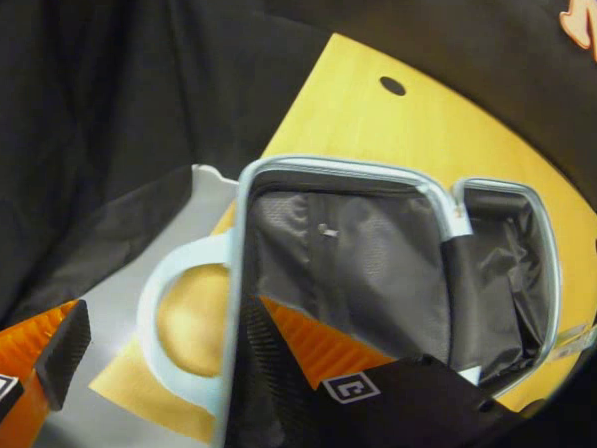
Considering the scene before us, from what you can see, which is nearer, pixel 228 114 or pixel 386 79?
pixel 386 79

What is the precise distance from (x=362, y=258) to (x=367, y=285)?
2.9 centimetres

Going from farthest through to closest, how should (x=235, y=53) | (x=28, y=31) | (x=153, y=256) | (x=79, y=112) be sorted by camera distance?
(x=153, y=256) → (x=235, y=53) → (x=79, y=112) → (x=28, y=31)

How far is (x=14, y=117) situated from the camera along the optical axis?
300 millimetres

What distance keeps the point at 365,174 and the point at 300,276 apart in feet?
0.41

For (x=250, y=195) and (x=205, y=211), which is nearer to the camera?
(x=250, y=195)

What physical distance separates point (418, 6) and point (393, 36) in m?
0.10

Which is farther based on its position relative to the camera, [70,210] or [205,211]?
[205,211]

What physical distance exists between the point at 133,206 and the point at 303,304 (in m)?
0.68

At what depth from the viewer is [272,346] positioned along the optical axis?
0.11 m

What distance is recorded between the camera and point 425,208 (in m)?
0.34

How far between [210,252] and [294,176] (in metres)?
0.11

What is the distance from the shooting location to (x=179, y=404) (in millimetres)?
200

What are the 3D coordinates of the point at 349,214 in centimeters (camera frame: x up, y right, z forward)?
(0.9, 5.0, 31.0)

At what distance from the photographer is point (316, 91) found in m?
0.45

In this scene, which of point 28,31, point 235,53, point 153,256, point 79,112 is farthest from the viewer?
point 153,256

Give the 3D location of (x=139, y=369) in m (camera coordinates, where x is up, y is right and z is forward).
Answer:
(-0.132, -0.106, 0.201)

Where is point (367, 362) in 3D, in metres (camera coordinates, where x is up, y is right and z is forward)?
(-0.052, 0.027, 0.098)

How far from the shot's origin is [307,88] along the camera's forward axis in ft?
1.48

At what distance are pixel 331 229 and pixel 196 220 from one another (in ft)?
2.62

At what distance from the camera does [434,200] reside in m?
0.34

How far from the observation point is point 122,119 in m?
0.56

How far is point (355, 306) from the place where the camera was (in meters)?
0.27
